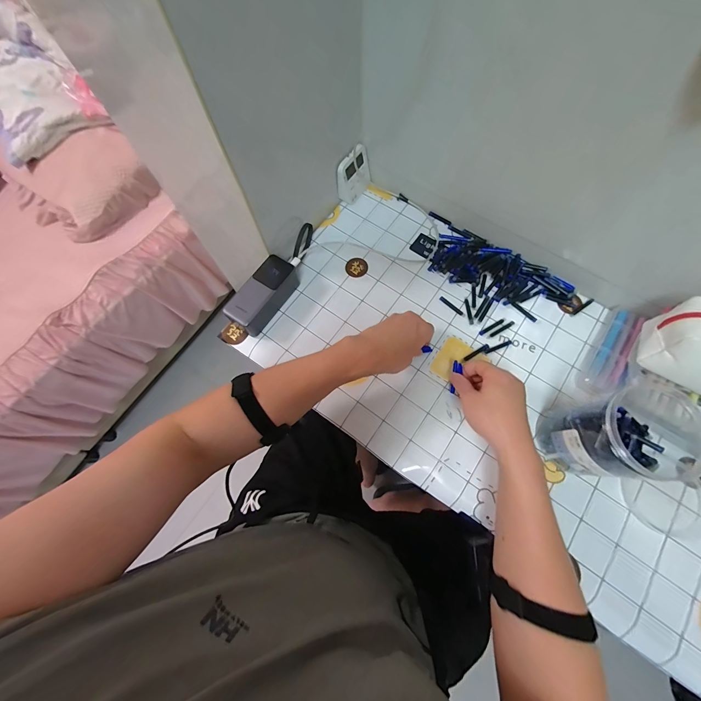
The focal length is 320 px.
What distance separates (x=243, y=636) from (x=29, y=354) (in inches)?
36.69

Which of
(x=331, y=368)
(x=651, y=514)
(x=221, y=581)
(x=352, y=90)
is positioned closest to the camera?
(x=221, y=581)

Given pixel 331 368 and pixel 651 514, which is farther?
pixel 651 514

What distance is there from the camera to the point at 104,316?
2.800 feet

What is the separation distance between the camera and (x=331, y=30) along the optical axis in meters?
0.43

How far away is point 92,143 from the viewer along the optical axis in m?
0.91

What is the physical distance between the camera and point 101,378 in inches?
36.55

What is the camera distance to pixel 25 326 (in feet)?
3.01

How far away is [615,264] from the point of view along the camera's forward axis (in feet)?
1.64

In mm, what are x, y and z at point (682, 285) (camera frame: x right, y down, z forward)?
(456, -89, 438)

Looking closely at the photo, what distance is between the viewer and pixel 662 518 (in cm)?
43.5

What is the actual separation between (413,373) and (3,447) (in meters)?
1.05

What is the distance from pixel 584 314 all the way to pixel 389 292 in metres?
0.33

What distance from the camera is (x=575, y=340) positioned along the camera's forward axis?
0.52m

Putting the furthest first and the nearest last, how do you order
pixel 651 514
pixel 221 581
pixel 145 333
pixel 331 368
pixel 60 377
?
pixel 145 333
pixel 60 377
pixel 651 514
pixel 331 368
pixel 221 581

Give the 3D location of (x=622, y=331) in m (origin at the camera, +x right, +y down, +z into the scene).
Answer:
(0.424, -0.030, 0.497)

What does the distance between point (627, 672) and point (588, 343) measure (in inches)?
58.98

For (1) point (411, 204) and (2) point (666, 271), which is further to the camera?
(1) point (411, 204)

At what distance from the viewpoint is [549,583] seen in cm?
30.9

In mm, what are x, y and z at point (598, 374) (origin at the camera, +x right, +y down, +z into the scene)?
(372, 36, 479)

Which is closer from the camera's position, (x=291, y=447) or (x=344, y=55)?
(x=344, y=55)

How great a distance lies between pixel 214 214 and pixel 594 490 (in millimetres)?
1020

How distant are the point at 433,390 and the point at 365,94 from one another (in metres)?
0.48
